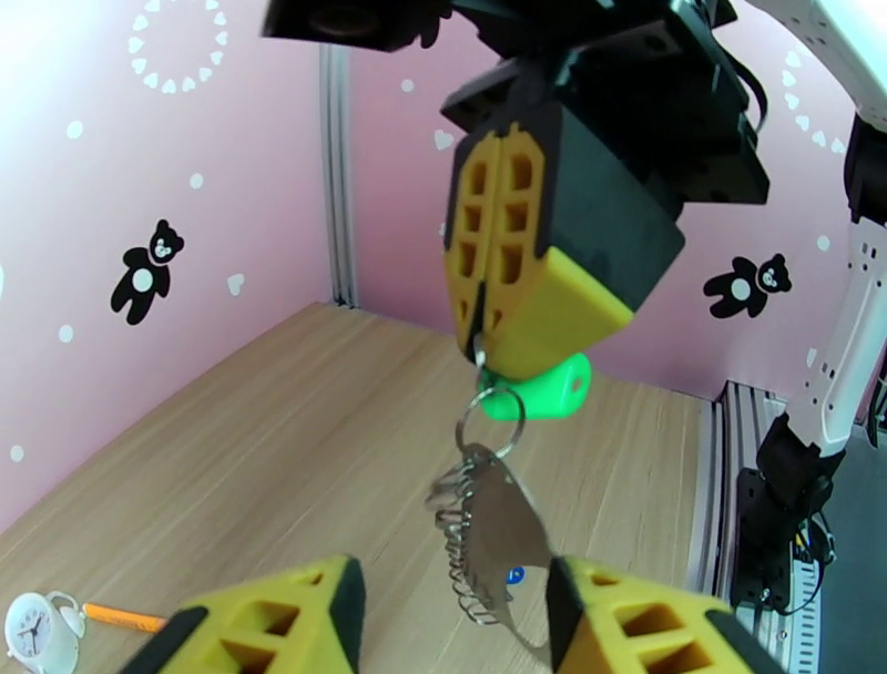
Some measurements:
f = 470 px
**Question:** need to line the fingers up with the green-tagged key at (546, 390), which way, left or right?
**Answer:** right

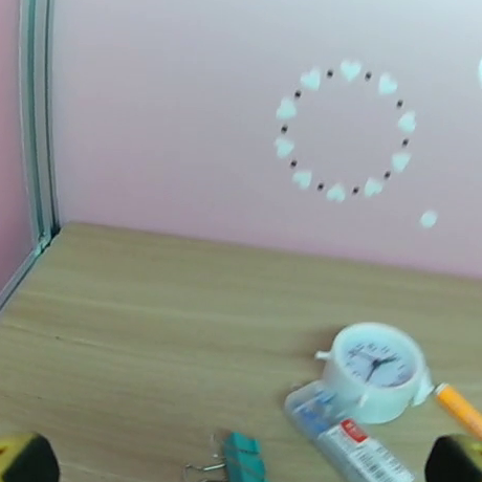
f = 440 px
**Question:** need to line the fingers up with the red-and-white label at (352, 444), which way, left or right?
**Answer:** right

